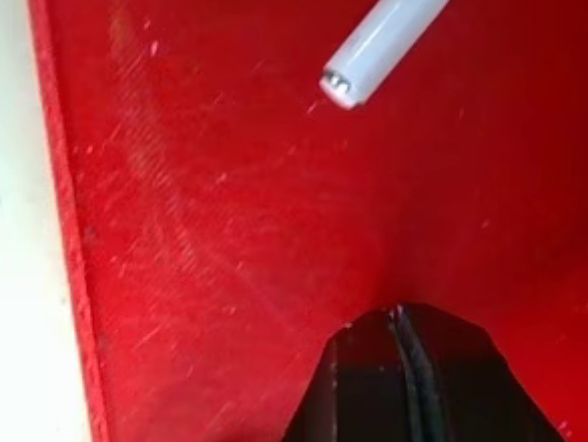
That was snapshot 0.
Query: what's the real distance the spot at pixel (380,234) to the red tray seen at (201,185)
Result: 0.9 inches
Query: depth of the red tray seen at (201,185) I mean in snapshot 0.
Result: 4.0 inches
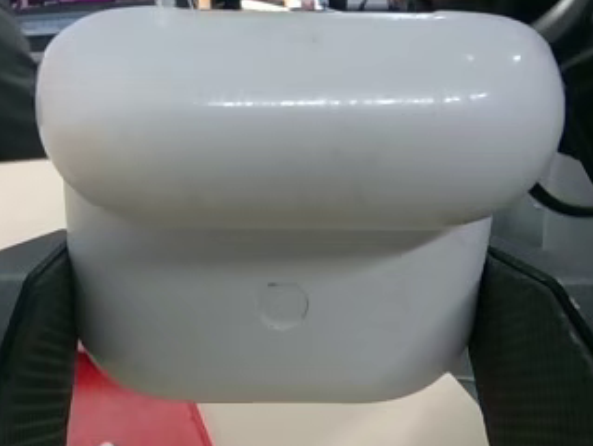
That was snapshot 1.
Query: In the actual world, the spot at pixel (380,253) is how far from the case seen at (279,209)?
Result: 0.6 inches
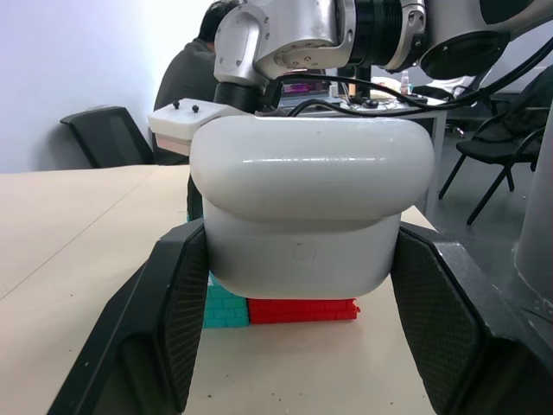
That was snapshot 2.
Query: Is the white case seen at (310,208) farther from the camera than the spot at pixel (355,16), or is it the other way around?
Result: the spot at pixel (355,16)
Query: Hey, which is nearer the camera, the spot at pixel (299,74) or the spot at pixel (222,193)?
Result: the spot at pixel (222,193)
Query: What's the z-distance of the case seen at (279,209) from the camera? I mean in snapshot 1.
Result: 3.0 inches
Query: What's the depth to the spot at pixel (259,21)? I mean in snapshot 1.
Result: 3.1 inches
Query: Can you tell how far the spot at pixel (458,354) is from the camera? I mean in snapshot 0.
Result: 3.2 inches
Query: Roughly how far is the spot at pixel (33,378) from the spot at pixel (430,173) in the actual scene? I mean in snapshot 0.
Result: 2.3 inches
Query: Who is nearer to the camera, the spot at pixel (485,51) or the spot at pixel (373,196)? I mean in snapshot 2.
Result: the spot at pixel (373,196)
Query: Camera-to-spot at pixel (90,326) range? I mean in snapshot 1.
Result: 3.6 inches
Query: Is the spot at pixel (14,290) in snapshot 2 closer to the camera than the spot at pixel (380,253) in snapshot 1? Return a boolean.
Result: false
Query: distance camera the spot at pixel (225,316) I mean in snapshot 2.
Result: 9.1 inches
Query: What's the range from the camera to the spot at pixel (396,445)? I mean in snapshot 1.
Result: 10.9 inches
